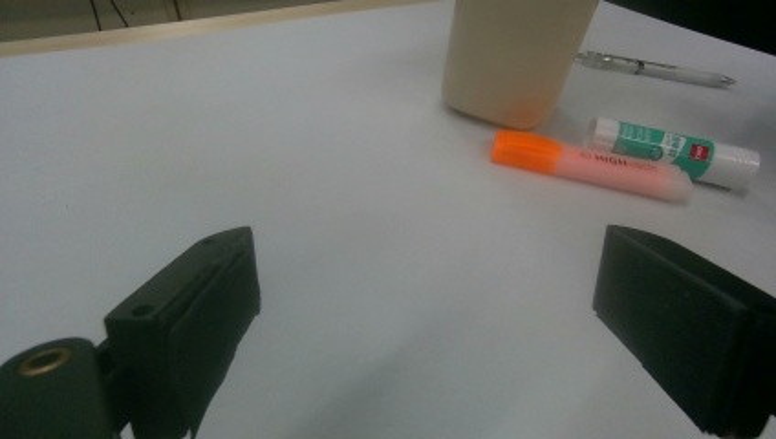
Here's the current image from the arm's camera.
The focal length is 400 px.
- What is the longest measurement of the orange highlighter at 529,150?
A: 46.4 centimetres
B: 11.8 centimetres
C: 23.4 centimetres
- B: 11.8 centimetres
- Would you say the pen at 604,61 or the orange highlighter at 529,150 is farther from the camera?
A: the orange highlighter
B: the pen
- B: the pen
- Measure how far the pen at 604,61 and the orange highlighter at 529,150 are from each other.
A: 41.7 centimetres
B: 21.4 centimetres
- B: 21.4 centimetres
